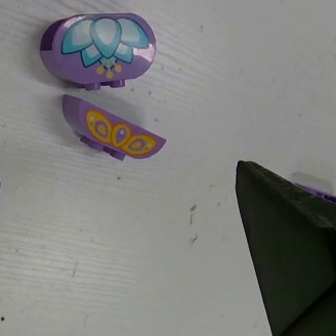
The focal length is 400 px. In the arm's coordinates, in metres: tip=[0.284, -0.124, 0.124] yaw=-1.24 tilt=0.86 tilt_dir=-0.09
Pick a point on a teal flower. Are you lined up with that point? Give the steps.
Teal flower: pixel (98, 49)
Where the gripper would land, going straight down: (43, 132)
Gap right in the image ≈ 0.025 m
Gap up in the image ≈ 0.049 m
Image right, in the arm's axes = (cos(yaw), sin(yaw)) = (cos(-1.24), sin(-1.24)) = (0.325, -0.946)
Image up, in the arm's axes = (-sin(yaw), cos(yaw)) = (0.946, 0.325)
Move = gap right × image right + gap up × image up = 0.025 × (0.325, -0.946) + 0.049 × (0.946, 0.325) = (0.054, -0.008) m
Goal = tip + move = (0.284, -0.124) + (0.054, -0.008) = (0.338, -0.132) m
Distance to move = √(0.054² + (-0.008)²) = 0.055 m
Lined up (within 0.02 m)? 0.055 ≥ 0.02, so no
